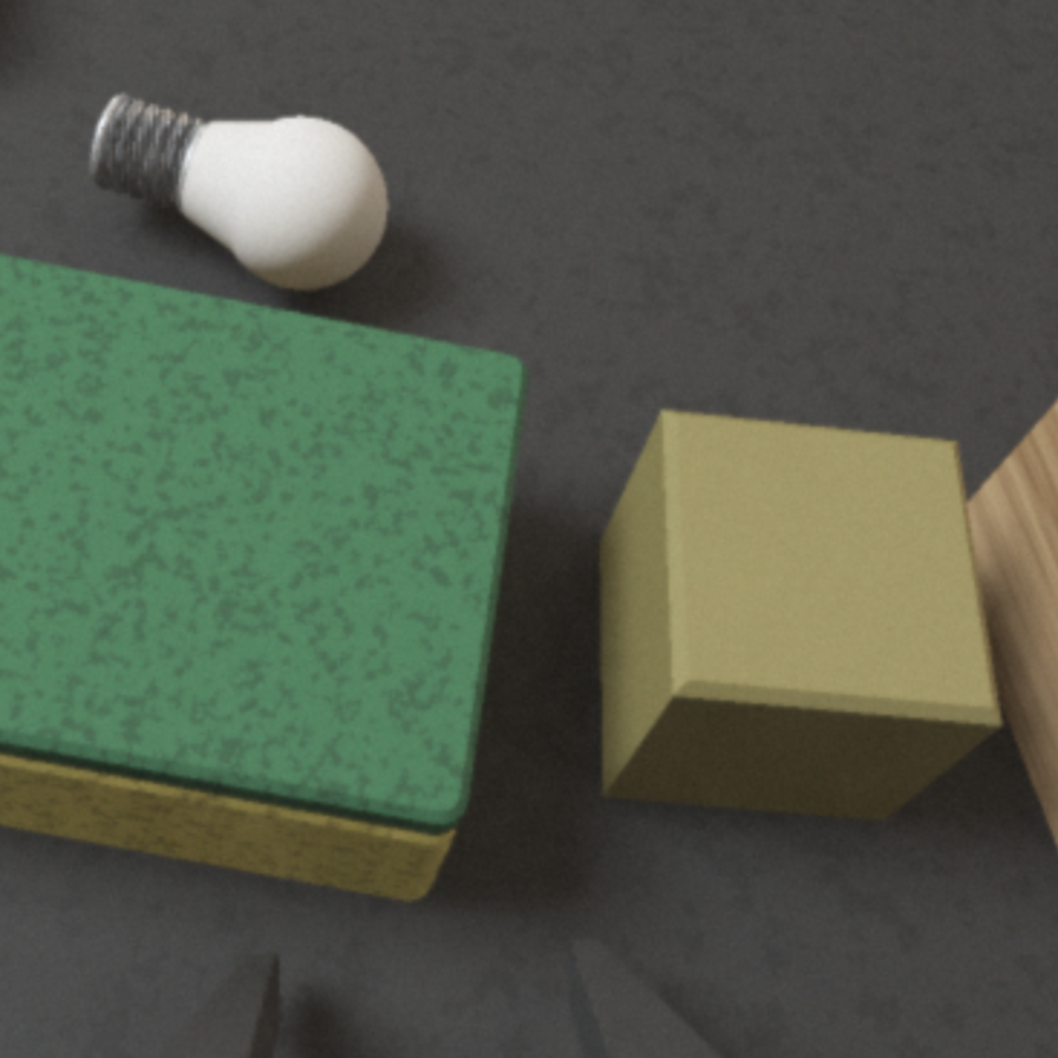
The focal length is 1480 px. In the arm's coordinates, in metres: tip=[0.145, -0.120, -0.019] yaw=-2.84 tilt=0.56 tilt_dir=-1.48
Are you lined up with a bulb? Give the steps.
Bulb: pixel (252, 185)
Going straight down, the gripper lands at: (416, 993)
Gap right in the image ≈ -0.021 m
Gap up in the image ≈ 0.101 m
Image right, in the arm's axes = (cos(yaw), sin(yaw)) = (cos(-2.84), sin(-2.84)) = (-0.955, -0.297)
Image up, in the arm's axes = (-sin(yaw), cos(yaw)) = (0.297, -0.955)
Move = gap right × image right + gap up × image up = -0.021 × (-0.955, -0.297) + 0.101 × (0.297, -0.955) = (0.050, -0.090) m
Target = tip + move = (0.145, -0.120) + (0.050, -0.090) = (0.195, -0.210) m
Distance to move = √(0.050² + (-0.090)²) = 0.103 m
Lined up (within 0.02 m)? 0.103 ≥ 0.02, so no
